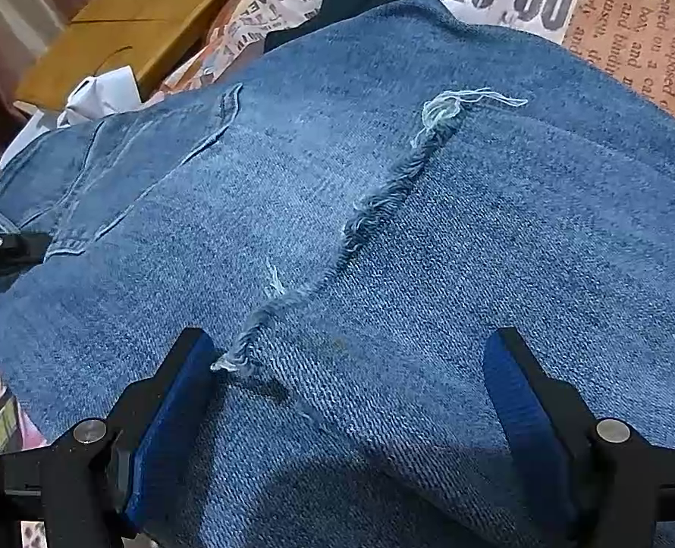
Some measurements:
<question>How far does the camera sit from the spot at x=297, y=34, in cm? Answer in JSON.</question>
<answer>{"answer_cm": 34.0}</answer>
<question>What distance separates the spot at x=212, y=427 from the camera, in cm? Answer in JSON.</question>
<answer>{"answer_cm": 11.0}</answer>
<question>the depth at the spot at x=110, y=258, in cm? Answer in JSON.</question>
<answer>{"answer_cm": 15.8}</answer>
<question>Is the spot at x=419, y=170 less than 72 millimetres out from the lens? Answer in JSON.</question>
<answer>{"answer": false}</answer>
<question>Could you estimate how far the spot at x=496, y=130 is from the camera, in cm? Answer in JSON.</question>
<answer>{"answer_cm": 15.2}</answer>
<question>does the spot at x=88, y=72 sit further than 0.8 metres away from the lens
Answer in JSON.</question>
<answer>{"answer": false}</answer>
